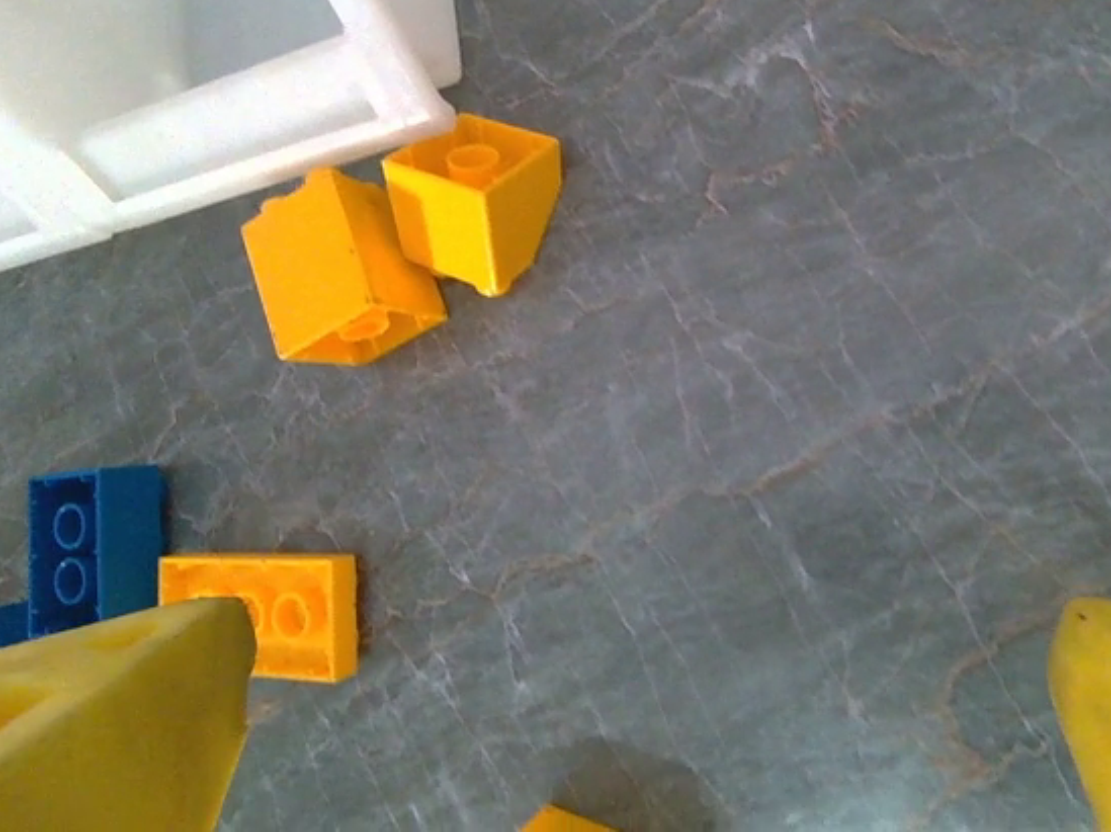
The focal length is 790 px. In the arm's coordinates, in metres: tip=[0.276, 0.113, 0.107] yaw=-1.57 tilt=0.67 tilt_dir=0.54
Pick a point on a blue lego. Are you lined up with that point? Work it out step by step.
Blue lego: pixel (98, 539)
Going straight down, the gripper lands at: (810, 536)
Gap right in the picture ≈ -0.203 m
Gap up in the picture ≈ -0.007 m
Picture right, in the arm's axes = (cos(yaw), sin(yaw)) = (cos(-1.57), sin(-1.57)) = (0.001, -1.000)
Picture up, in the arm's axes = (-sin(yaw), cos(yaw)) = (1.000, 0.001)
Move = gap right × picture right + gap up × picture up = -0.203 × (0.001, -1.000) + (-0.007) × (1.000, 0.001) = (-0.007, 0.203) m
Goal = tip + move = (0.276, 0.113) + (-0.007, 0.203) = (0.269, 0.316) m
Length of the move = √((-0.007)² + 0.203²) = 0.203 m
Lined up (within 0.02 m)? 0.203 ≥ 0.02, so no
